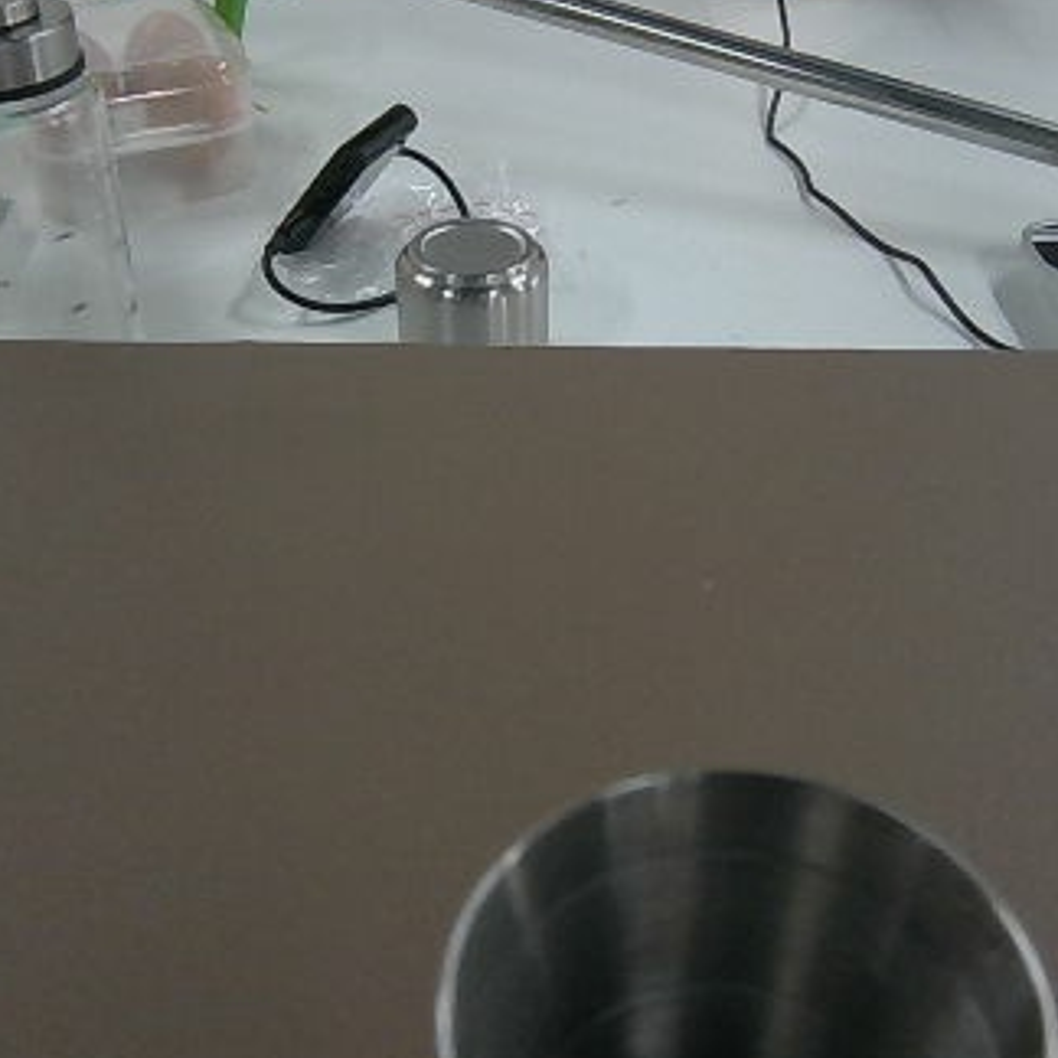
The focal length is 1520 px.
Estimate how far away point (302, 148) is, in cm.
75.4
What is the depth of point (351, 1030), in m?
0.241
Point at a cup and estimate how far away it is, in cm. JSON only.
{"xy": [720, 964], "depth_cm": 14.5}
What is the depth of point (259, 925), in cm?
25.7
